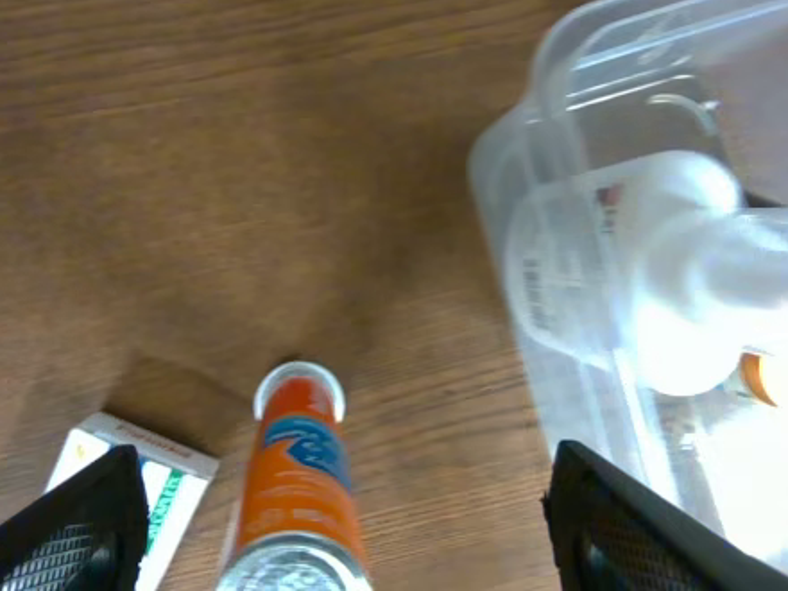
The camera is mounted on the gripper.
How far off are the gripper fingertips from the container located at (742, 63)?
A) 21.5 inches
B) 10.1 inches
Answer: B
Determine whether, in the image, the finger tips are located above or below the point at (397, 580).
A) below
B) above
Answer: B
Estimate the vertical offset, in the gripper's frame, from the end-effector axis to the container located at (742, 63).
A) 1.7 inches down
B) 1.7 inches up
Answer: B
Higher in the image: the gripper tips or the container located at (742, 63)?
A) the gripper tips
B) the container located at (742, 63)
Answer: B
